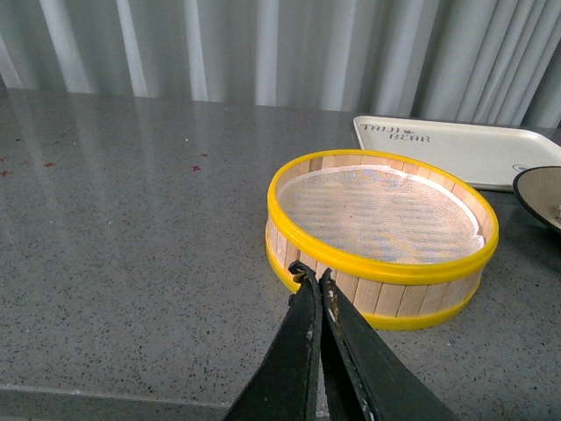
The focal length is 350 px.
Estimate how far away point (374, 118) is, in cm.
73.7
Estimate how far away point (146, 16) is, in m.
0.718
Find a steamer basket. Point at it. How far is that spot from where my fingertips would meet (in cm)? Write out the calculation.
Where the fingertips would meet: at (310, 289), depth ≈ 10.2 cm
Steamer basket: at (398, 296), depth ≈ 26.8 cm
Forward = object depth - fingertip depth = 26.8 - 10.2 = 16.6 cm
Right of the fingertips ≈ 8.2 cm
Down from the fingertips ≈ 4.0 cm
Straight-line distance = √(forward² + right² + down²) = √(16.6² + 8.2² + 4.0²) = 18.9 cm
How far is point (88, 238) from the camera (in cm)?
36.6
